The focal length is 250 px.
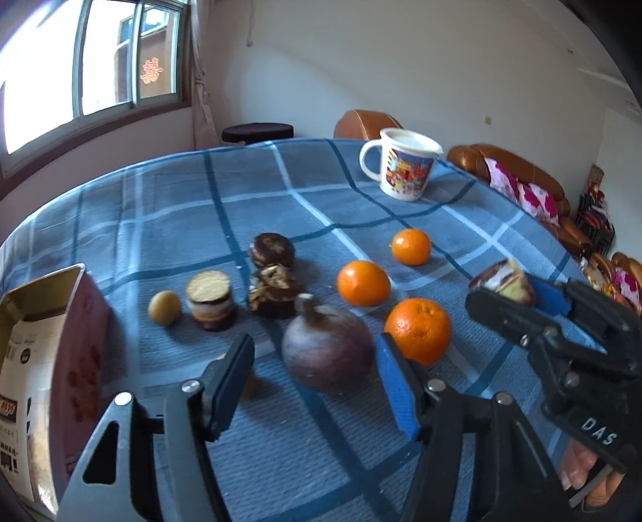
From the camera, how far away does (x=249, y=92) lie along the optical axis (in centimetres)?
179.4

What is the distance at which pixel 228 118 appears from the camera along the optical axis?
6.417 feet

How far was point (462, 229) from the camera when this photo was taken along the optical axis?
0.298 m

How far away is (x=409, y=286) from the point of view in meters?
0.203

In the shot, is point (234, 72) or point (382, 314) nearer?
point (382, 314)

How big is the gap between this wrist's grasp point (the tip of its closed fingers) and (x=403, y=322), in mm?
57

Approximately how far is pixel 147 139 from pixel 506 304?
1.914 meters

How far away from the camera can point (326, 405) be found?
5.05 inches

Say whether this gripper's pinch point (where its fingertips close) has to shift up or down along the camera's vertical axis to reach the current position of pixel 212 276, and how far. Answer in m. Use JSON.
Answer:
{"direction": "up", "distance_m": 0.033}

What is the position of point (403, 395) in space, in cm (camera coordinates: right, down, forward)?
(3.2, 4.2, 7.5)

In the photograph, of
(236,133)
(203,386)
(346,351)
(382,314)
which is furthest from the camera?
(236,133)

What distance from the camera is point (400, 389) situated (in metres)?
0.078

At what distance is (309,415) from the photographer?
0.123m

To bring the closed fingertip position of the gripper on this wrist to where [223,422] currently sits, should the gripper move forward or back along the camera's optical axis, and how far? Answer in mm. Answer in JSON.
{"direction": "back", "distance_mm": 63}

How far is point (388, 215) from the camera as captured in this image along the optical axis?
30.8cm

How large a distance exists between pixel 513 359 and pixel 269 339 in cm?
20.5

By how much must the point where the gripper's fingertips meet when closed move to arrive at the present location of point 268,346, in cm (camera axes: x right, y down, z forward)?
(-2.9, 1.2, 2.4)

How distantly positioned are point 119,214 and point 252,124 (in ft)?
6.843

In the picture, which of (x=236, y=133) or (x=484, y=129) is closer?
(x=236, y=133)

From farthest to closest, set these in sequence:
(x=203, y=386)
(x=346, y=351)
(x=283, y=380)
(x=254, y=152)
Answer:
(x=254, y=152) > (x=283, y=380) > (x=346, y=351) > (x=203, y=386)

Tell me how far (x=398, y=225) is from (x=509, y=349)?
0.197 metres

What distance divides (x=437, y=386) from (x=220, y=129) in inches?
104.43

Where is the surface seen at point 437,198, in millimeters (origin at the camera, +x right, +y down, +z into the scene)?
(204, -125, 356)

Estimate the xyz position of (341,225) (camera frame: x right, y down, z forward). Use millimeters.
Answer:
(31, -54, 266)

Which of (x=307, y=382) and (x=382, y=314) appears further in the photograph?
(x=382, y=314)

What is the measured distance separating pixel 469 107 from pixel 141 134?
2.925m

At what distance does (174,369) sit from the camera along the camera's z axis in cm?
13.1
